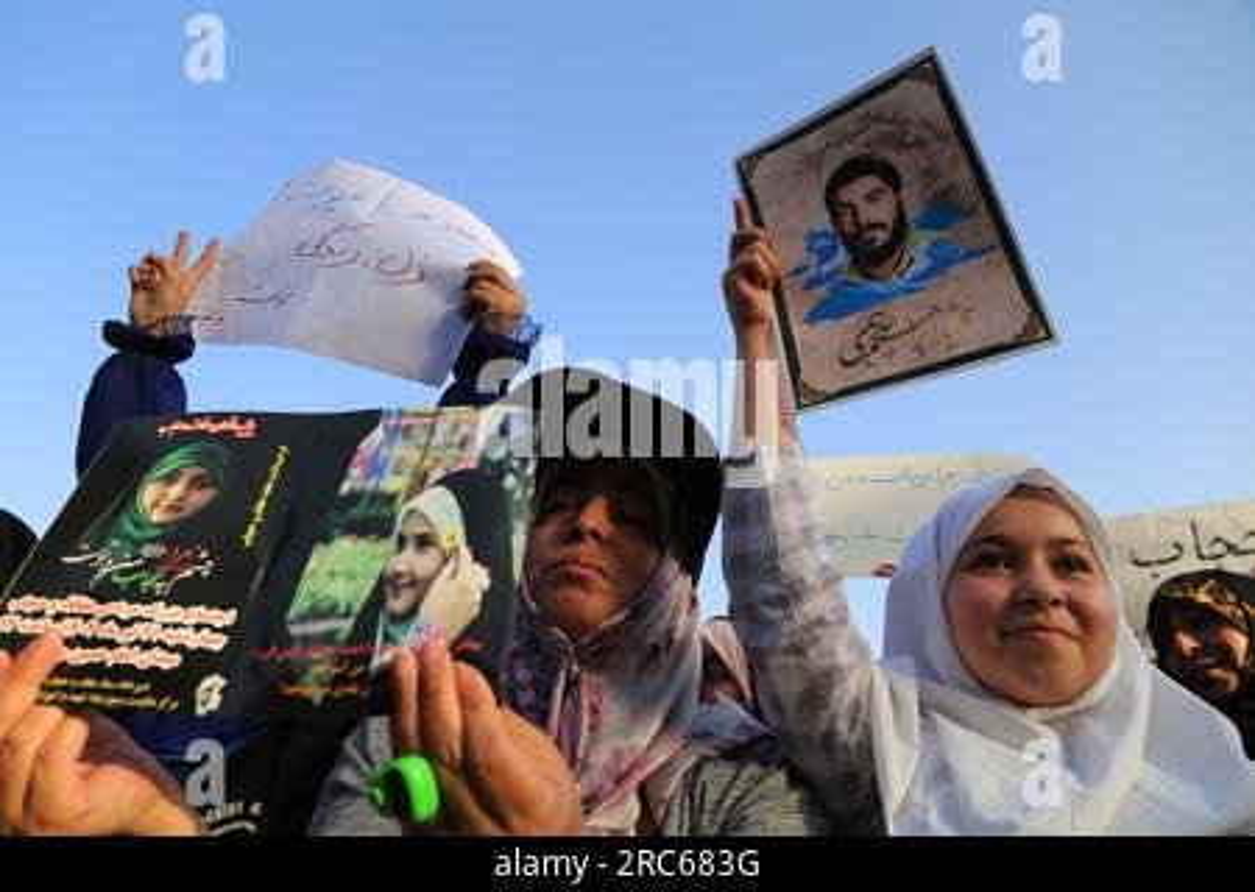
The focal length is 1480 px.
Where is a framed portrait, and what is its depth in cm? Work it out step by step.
Position in the image: (888, 241)
Edges: (857, 90), (918, 377)
Span in pixels = sqrt((918 - 857)^2 + (377 - 90)^2) = 293 px
Real span: about 27.5 cm
Distance = focal length * real span / span in pixels = 1480 * 27.5 / 293 = 138.9 cm
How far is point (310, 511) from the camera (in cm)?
113.7
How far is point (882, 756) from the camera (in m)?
1.203
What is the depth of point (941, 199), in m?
1.366
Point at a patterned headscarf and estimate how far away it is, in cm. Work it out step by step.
Position in the image: (617, 684)
Edges: (601, 832), (642, 461)
Span in pixels = sqrt((642 - 601)^2 + (832 - 461)^2) = 373 px
Real span: about 30.9 cm
Distance = focal length * real span / span in pixels = 1480 * 30.9 / 373 = 122.6 cm
